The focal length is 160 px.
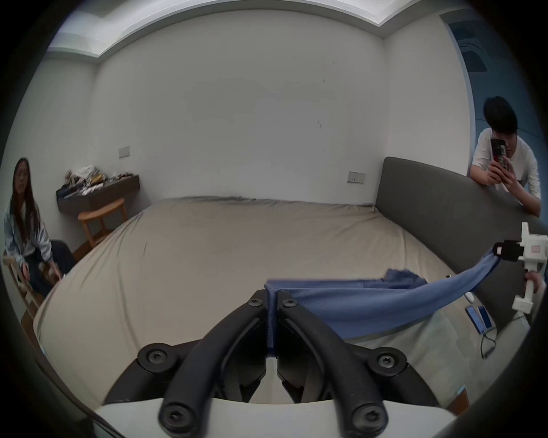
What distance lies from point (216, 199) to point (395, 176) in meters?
1.47

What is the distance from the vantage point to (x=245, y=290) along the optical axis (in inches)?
19.10

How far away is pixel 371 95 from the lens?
0.96m

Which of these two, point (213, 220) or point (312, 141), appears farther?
point (312, 141)

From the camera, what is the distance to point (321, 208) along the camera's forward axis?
1230mm

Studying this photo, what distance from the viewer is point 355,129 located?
110.2cm

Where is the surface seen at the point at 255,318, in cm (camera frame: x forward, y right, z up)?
(7.4, -1.0, -5.1)

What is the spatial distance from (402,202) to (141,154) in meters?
2.24

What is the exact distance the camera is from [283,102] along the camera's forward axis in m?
1.02

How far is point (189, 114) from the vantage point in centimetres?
99.8

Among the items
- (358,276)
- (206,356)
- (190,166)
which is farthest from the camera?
(190,166)

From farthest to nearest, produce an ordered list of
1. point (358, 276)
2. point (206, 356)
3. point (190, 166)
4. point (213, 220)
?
1. point (190, 166)
2. point (213, 220)
3. point (358, 276)
4. point (206, 356)

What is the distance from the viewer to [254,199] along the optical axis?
129.2cm

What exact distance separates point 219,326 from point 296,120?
131.2 cm

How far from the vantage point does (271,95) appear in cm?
98.7

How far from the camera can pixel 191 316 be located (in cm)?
36.8

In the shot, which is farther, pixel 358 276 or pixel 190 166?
pixel 190 166

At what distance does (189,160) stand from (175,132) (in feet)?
0.94

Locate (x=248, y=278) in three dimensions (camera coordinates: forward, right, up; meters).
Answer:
(0.537, -0.089, -0.204)

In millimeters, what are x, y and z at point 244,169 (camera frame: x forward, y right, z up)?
(1221, -233, 396)

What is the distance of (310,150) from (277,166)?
291 mm

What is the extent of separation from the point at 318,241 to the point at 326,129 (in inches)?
35.66

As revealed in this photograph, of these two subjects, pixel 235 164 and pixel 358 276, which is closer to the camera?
pixel 358 276
